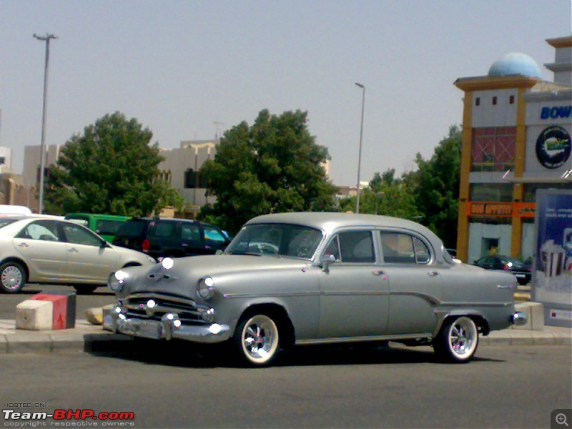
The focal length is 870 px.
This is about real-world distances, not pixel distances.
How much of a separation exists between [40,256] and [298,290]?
8978 mm

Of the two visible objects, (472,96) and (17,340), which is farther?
(472,96)

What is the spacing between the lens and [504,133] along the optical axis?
171ft

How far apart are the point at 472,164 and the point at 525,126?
4332 millimetres

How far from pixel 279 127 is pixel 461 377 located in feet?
136

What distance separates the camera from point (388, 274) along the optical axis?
1013 cm

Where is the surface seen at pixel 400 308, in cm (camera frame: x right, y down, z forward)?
(135, 111, 1020)

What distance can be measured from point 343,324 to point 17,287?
29.4ft

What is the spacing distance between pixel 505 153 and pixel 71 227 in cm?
3915

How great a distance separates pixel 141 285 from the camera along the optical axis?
9250 mm

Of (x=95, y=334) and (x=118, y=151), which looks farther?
(x=118, y=151)

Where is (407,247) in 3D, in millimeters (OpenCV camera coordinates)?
(1488, 399, 10648)

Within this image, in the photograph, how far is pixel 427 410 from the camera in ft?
24.7

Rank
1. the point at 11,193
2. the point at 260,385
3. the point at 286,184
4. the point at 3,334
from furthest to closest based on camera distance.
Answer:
the point at 11,193, the point at 286,184, the point at 3,334, the point at 260,385

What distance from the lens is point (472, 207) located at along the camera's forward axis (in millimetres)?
53438

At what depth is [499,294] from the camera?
36.8 ft

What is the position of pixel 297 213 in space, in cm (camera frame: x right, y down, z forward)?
(15, -1, 1066)

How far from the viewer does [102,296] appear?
18.0m

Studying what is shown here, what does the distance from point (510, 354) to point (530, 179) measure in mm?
39142

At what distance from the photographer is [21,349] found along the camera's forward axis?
31.0 ft

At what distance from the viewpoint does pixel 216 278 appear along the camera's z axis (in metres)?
8.78

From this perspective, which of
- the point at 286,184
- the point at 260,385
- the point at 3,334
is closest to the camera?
the point at 260,385
